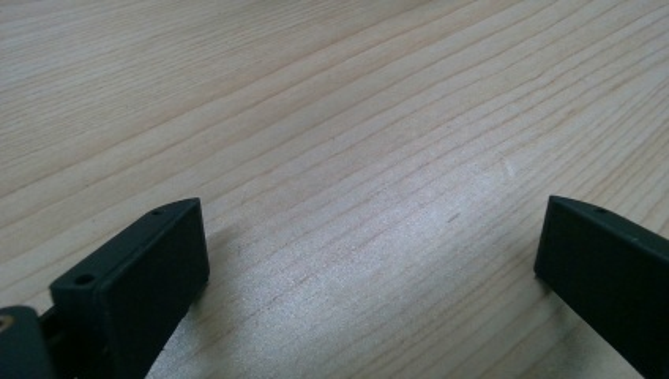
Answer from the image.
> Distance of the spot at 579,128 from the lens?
I'd estimate 13.4 centimetres.
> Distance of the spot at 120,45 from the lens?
I'd estimate 15.2 centimetres.
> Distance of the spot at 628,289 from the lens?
I'd estimate 6.6 centimetres.
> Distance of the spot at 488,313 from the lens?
I'd estimate 10.9 centimetres.
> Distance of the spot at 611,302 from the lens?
I'd estimate 7.0 centimetres.
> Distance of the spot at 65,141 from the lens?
I'd estimate 12.9 centimetres.
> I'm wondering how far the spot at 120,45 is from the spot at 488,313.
Straight line: 18.3 centimetres.
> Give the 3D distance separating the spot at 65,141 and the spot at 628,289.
Just about 17.6 centimetres.
